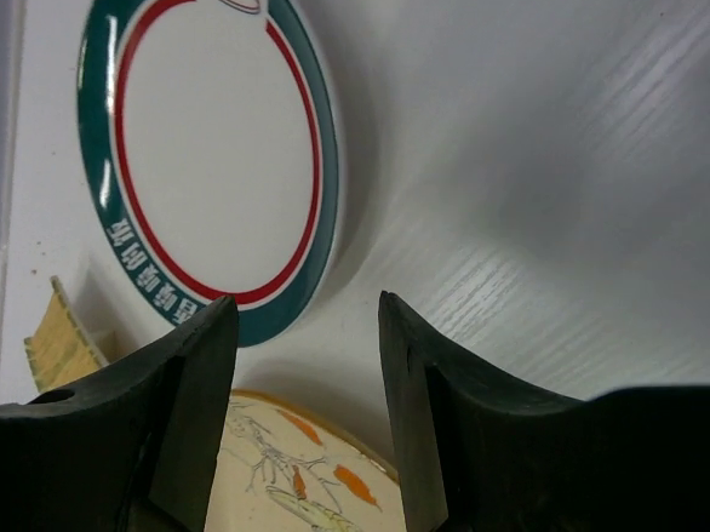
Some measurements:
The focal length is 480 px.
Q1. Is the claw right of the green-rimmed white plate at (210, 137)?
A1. Yes

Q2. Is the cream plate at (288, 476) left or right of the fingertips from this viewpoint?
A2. Left

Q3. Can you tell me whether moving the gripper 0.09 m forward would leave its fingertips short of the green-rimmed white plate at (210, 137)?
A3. Yes

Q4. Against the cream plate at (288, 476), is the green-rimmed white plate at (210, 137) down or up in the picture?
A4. Up

